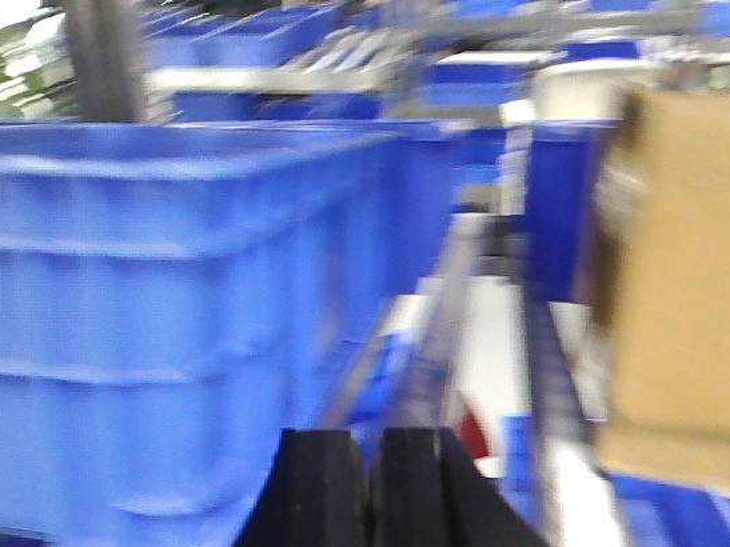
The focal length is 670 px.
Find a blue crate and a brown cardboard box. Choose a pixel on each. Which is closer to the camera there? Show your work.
Blue crate: pixel (150, 279), depth ≈ 22.8 cm
Brown cardboard box: pixel (695, 307), depth ≈ 28.9 cm
Comparison: 22.8 < 28.9
Answer: blue crate
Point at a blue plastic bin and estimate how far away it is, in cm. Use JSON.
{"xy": [566, 147], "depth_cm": 60.5}
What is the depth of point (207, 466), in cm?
26.4
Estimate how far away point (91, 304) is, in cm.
22.8
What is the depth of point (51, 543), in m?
0.261
